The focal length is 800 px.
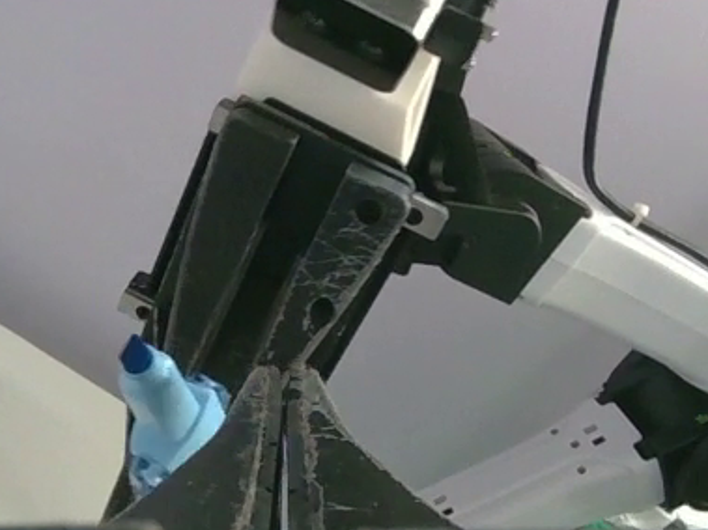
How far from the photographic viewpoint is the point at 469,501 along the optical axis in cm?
51.2

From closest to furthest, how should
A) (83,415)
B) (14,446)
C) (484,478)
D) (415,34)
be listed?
(415,34) → (484,478) → (14,446) → (83,415)

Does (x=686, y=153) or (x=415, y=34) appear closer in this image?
(x=415, y=34)

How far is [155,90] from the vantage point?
0.698 metres

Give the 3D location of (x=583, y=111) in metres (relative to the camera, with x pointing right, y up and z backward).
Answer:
(0.202, 0.136, -0.733)

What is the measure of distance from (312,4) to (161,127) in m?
0.523

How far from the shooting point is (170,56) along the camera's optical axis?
690 mm

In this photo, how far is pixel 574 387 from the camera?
33.33 inches

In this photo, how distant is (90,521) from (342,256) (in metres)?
0.450

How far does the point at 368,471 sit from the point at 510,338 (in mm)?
742

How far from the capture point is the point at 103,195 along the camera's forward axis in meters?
0.727

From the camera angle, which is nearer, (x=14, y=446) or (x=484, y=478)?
(x=484, y=478)

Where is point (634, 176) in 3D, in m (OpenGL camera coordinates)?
(0.256, 0.081, -0.761)

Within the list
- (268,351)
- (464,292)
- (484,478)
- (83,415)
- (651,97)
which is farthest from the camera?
(464,292)

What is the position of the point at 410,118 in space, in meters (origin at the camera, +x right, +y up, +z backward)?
(0.017, 0.045, -0.250)

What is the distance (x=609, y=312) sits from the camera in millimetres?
411

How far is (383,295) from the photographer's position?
31.03 inches

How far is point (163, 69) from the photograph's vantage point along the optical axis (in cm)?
69.3

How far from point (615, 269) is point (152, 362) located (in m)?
0.298

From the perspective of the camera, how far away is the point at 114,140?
0.710 meters

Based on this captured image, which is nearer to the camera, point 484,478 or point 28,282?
point 484,478

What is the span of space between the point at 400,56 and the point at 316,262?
6.2 cm

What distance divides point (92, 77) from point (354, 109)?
512 mm
